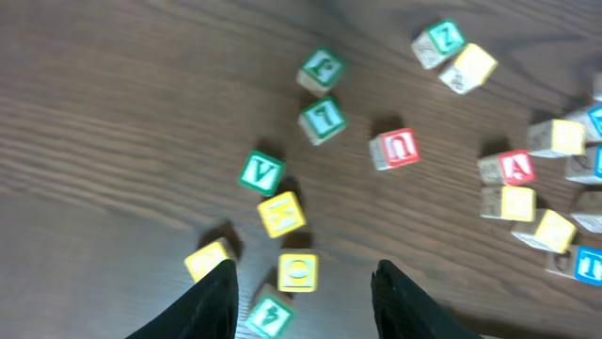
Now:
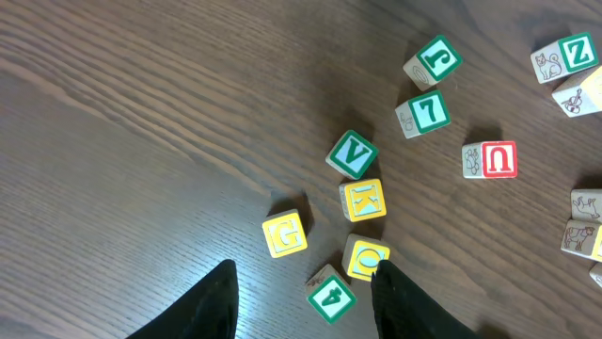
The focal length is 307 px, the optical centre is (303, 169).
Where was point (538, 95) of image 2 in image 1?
[427, 80]
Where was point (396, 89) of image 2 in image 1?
[295, 102]
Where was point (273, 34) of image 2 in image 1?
[166, 75]
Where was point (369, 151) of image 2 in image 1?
[275, 166]
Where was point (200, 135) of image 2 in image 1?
[112, 186]
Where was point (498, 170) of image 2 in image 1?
[400, 158]
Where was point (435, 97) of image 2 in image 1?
[327, 103]
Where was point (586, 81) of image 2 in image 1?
[458, 62]
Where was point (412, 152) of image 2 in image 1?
[323, 157]
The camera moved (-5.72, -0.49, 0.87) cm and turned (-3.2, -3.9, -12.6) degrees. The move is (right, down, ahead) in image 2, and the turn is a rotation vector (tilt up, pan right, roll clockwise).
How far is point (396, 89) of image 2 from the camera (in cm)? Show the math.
Same point in image 1: (295, 102)
Lens distortion: small
Without the rotation = (295, 102) rotated by (3.2, 3.9, 12.6) degrees = (333, 86)
Shift in x = 333 - 396 = -63 px
Pixels from centre = 333 - 303 = 30 px
Depth = (focal length * move right - pixels from centre * move ahead) / shift = (307 * (-5.72) - 30 * 0.87) / (-63) = (-1756.04 - 26.1) / (-63) = -1782.14 / (-63) = 28.3 cm
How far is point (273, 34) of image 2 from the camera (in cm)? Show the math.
Same point in image 1: (166, 75)
Lens distortion: small
Without the rotation = (166, 75) rotated by (3.2, 3.9, 12.6) degrees = (213, 33)
Shift in x = 213 - 273 = -60 px
Pixels from centre = 213 - 303 = -90 px
Depth = (focal length * move right - pixels from centre * move ahead) / shift = (307 * (-5.72) - (-90) * 0.87) / (-60) = (-1756.04 - (-78.3)) / (-60) = -1677.74 / (-60) = 28.0 cm
